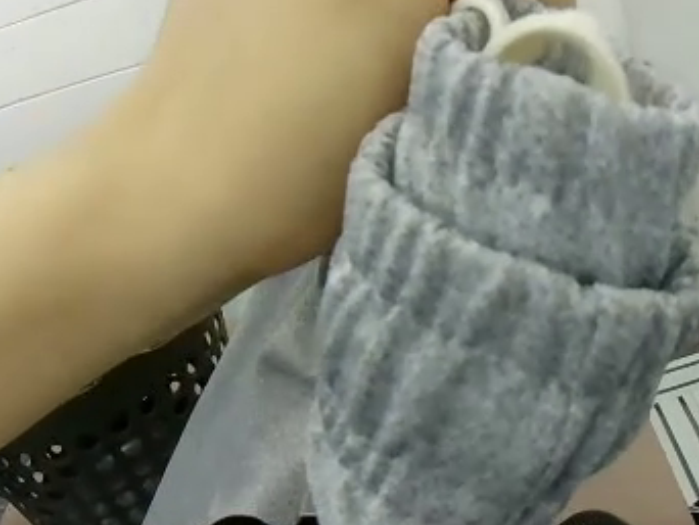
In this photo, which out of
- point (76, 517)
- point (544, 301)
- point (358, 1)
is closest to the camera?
point (544, 301)

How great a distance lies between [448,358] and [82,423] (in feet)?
1.382

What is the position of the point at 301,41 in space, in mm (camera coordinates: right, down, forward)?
(-9, -42, 137)

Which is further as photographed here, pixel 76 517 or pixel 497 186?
pixel 76 517

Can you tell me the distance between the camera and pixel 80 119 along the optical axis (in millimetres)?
1683

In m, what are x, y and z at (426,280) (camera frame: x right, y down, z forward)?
(0.007, 0.002, 0.070)

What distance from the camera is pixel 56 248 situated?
147 millimetres

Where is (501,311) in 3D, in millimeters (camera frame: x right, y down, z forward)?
(14, 5, 67)

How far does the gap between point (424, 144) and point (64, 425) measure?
0.422m

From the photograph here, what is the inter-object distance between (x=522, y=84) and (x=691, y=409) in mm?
791

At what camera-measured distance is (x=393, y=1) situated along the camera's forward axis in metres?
0.137

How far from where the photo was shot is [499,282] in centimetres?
6.6

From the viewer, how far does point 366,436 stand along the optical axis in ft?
0.264

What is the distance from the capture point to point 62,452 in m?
0.443

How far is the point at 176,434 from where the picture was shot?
49.6 cm

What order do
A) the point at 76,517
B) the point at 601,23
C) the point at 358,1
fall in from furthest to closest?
the point at 601,23
the point at 76,517
the point at 358,1

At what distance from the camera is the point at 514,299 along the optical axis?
66 millimetres

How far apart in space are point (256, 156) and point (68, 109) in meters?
1.703

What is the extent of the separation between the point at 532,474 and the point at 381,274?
0.085 ft

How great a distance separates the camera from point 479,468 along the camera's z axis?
0.073 meters

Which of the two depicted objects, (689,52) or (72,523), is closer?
(72,523)

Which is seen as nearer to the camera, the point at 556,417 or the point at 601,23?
the point at 556,417
